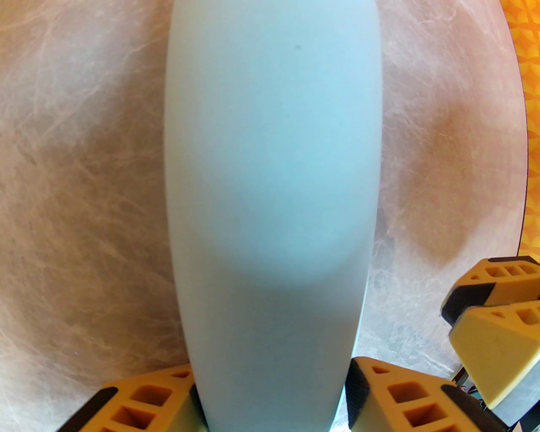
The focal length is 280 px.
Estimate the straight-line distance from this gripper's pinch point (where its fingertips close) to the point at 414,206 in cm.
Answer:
9.9

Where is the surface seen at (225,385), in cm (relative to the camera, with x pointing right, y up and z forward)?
(-1.1, -3.9, 6.1)

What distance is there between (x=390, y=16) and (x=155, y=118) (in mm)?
114

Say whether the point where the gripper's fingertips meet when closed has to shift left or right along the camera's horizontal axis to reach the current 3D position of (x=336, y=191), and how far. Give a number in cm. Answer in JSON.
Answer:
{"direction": "right", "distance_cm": 1.7}

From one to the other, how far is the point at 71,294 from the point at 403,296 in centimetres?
15.2

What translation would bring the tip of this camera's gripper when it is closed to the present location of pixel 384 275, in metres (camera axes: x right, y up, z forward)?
(0.059, 0.022, 0.034)

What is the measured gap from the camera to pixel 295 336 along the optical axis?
57mm

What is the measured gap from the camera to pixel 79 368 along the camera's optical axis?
0.215 ft

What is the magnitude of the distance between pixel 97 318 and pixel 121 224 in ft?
0.097

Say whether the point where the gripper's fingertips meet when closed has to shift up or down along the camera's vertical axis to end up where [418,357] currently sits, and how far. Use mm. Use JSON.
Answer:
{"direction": "down", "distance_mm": 60}

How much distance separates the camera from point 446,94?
0.125m

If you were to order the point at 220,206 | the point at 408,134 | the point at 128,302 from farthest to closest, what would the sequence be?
the point at 408,134
the point at 128,302
the point at 220,206

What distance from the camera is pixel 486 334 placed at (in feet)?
0.227

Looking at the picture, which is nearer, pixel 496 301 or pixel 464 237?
pixel 496 301

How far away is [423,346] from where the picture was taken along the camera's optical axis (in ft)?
0.601

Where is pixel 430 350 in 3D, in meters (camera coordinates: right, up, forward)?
(0.137, -0.107, 0.195)

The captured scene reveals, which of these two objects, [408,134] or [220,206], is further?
[408,134]

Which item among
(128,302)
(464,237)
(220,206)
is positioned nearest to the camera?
(220,206)

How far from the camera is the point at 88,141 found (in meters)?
0.057

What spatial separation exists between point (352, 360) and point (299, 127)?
0.244ft

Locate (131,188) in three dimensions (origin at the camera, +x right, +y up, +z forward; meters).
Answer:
(-0.035, 0.010, 0.065)

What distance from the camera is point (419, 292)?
150 mm

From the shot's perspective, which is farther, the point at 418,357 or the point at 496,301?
the point at 418,357

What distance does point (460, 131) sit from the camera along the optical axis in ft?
0.458

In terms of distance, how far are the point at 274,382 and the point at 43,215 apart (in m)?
0.072

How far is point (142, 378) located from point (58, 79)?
0.284 feet

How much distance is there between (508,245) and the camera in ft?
0.953
